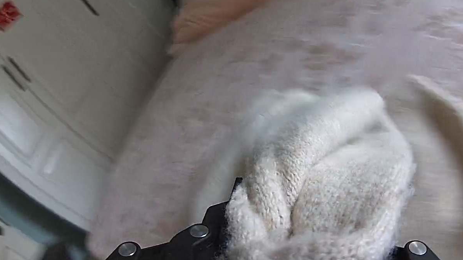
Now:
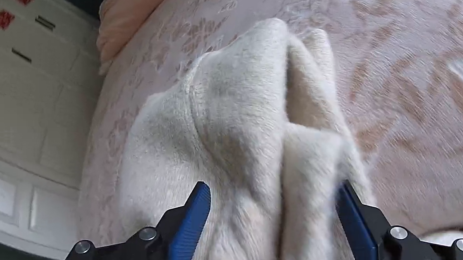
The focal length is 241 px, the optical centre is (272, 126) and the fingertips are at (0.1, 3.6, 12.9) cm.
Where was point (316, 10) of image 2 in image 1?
[460, 83]
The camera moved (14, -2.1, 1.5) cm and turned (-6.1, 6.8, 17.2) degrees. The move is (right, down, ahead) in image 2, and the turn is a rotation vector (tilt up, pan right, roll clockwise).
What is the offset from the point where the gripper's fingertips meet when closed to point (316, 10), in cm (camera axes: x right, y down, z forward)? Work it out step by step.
Same point in image 1: (460, 83)
Lens distortion: too large to triangulate
Depth ~ 24.4 cm
Right of the camera ~ 4.9 cm
Down from the camera ~ -13.0 cm
From the fingertips = (right, down, depth) - fingertips = (4.9, -13.0, 24.4) - (0.1, 3.6, 12.9) = (4.8, -16.6, 11.5) cm
If I closed now, would that point be between the fingertips? no
